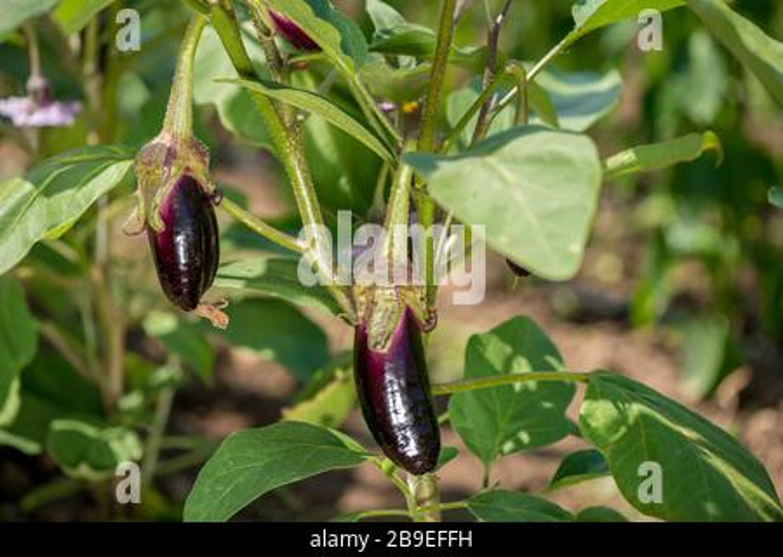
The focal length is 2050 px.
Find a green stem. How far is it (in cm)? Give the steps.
Pixel: (508, 380)
Edge pixels: (432, 389), (588, 373)
Apparent span = √((588 - 432)² + (389 - 373)²) = 157 px
Physical span ≈ 9.5 cm
Distance = focal length · physical span / apparent span = 2050 · 9.5 / 157 = 124.0 cm
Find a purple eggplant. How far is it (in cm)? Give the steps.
Pixel: (399, 395)
Edge pixels: (402, 310), (416, 474)
Apparent span = √((416 - 402)² + (474 - 310)²) = 165 px
Physical span ≈ 9.0 cm
Distance = focal length · physical span / apparent span = 2050 · 9.0 / 165 = 111.8 cm
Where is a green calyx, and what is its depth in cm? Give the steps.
Pixel: (173, 141)
Edge pixels: (152, 228), (202, 16)
Apparent span = √((202 - 152)² + (228 - 16)²) = 218 px
Physical span ≈ 12.2 cm
Distance = focal length · physical span / apparent span = 2050 · 12.2 / 218 = 114.7 cm
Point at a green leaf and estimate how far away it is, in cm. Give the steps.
Pixel: (522, 195)
Edge pixels: (408, 155), (592, 220)
Apparent span = √((592 - 408)² + (220 - 155)²) = 195 px
Physical span ≈ 9.4 cm
Distance = focal length · physical span / apparent span = 2050 · 9.4 / 195 = 98.8 cm
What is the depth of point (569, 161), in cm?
100.8
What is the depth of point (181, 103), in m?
1.15
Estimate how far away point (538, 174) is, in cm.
100.7
